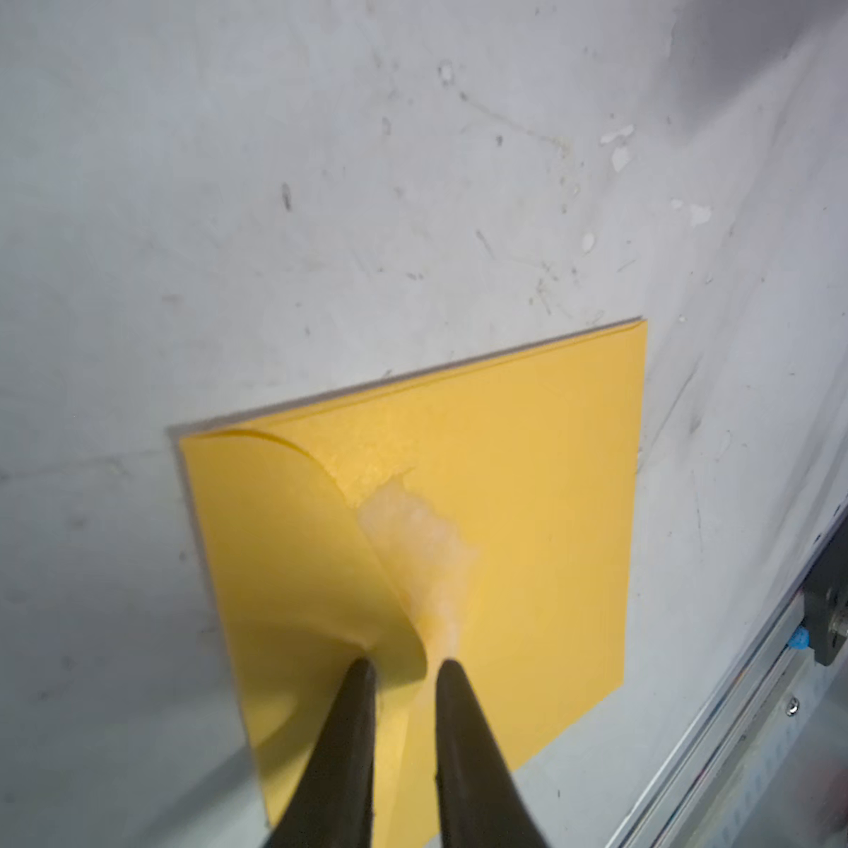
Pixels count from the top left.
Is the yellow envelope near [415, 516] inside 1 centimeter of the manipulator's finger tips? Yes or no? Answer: No.
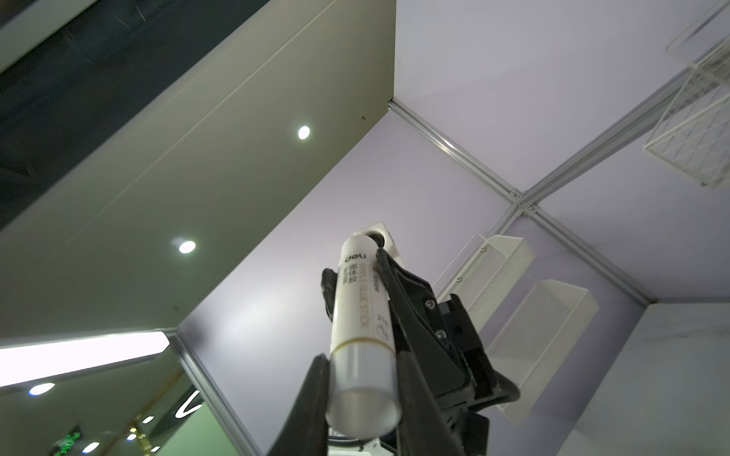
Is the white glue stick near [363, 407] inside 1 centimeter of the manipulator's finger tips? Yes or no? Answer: No.
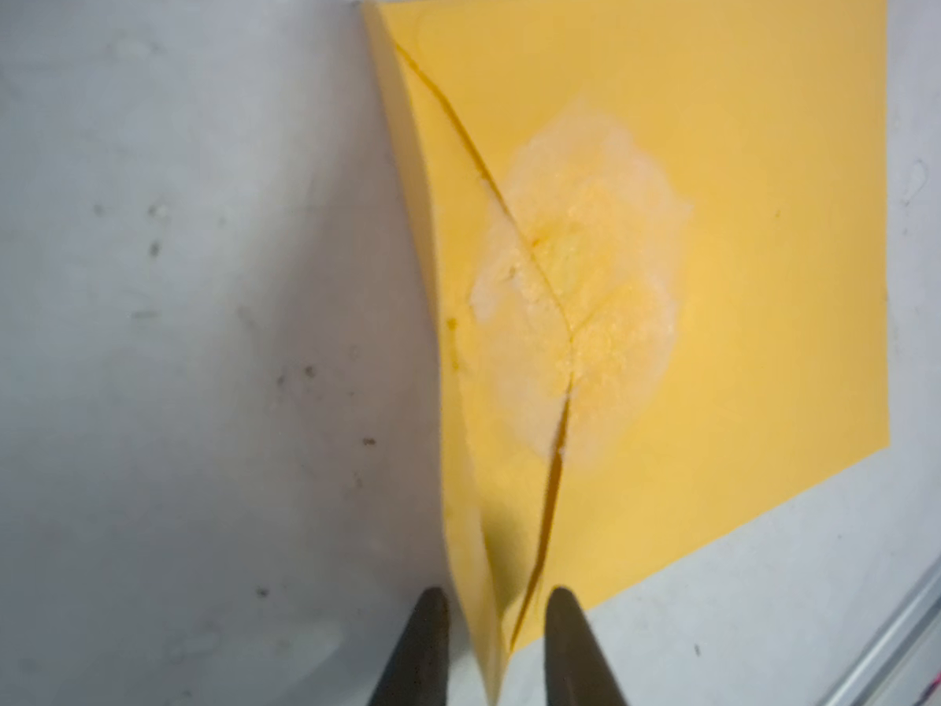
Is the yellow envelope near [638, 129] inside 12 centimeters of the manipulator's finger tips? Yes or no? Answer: Yes.
